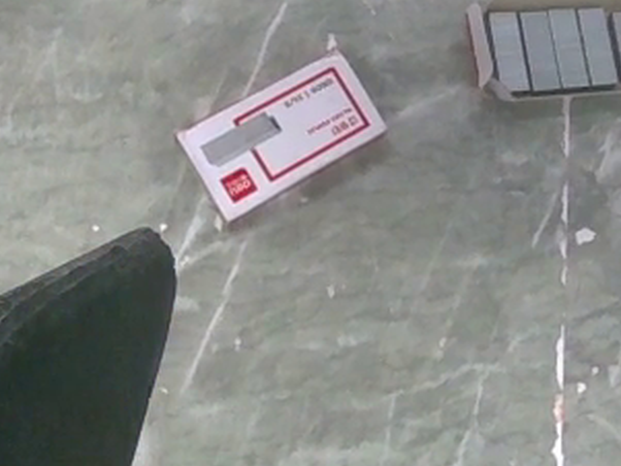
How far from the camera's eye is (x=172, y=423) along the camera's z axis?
0.331 meters

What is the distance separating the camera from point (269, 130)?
1.088 feet

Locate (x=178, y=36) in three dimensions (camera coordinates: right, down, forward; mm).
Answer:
(-49, -76, 349)

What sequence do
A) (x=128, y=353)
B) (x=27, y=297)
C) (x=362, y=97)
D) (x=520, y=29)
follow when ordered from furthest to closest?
(x=520, y=29) → (x=362, y=97) → (x=128, y=353) → (x=27, y=297)

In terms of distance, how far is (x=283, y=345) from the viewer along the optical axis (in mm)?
338

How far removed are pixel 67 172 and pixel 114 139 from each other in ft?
0.066

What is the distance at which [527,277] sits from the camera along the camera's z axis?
350mm

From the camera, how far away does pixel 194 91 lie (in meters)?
0.347

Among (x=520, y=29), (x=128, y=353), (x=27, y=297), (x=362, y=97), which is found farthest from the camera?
(x=520, y=29)

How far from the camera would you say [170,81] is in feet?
1.137

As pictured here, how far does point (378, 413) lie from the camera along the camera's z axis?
338 mm

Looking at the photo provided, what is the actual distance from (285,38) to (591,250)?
150 mm

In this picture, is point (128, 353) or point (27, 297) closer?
point (27, 297)

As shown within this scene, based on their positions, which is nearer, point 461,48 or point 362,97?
point 362,97

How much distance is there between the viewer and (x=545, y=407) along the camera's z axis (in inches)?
13.55

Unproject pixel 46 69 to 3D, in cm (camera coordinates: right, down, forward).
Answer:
(-9.5, -6.1, 34.3)

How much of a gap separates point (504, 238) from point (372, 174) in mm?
59

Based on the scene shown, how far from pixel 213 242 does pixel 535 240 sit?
126mm

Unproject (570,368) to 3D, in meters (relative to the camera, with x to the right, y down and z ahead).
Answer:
(0.103, 0.054, 0.347)

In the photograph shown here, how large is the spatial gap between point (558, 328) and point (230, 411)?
5.07 inches

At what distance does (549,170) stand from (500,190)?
2.4cm

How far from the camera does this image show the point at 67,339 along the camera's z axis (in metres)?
0.118

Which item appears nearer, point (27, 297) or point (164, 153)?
point (27, 297)
